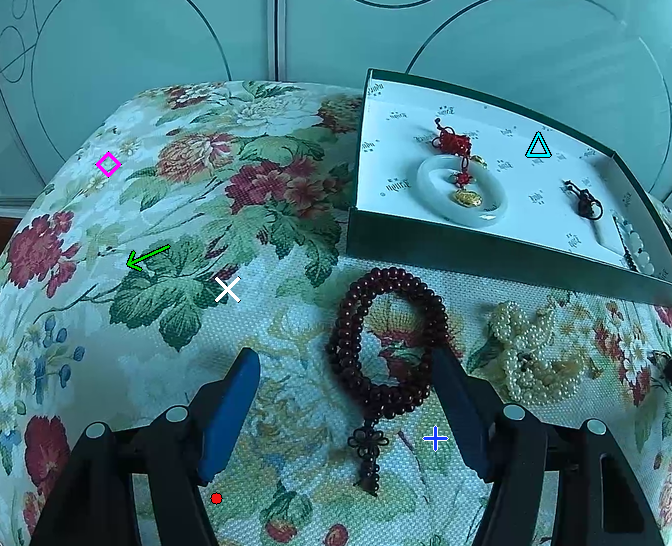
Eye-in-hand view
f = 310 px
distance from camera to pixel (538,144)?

approximately 26.7 centimetres

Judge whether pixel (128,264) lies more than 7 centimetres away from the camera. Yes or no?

yes

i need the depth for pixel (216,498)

approximately 9.4 centimetres

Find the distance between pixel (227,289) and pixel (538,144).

approximately 34.1 centimetres

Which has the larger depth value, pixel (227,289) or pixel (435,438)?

pixel (227,289)

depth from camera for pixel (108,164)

approximately 20.8 centimetres

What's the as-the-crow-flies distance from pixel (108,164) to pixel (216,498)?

approximately 27.0 centimetres

